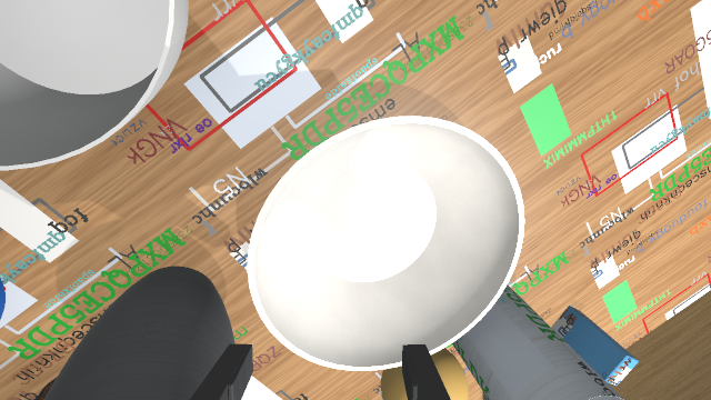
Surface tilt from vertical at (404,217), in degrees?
Roughly 90 degrees
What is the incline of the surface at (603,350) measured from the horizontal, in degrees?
Roughly 90 degrees
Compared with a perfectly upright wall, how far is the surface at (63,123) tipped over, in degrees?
Roughly 7 degrees
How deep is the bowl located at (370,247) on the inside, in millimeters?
Roughly 39 millimetres
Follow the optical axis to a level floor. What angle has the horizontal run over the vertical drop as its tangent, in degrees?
Roughly 27 degrees
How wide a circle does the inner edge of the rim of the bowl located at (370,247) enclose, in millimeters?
Roughly 138 millimetres
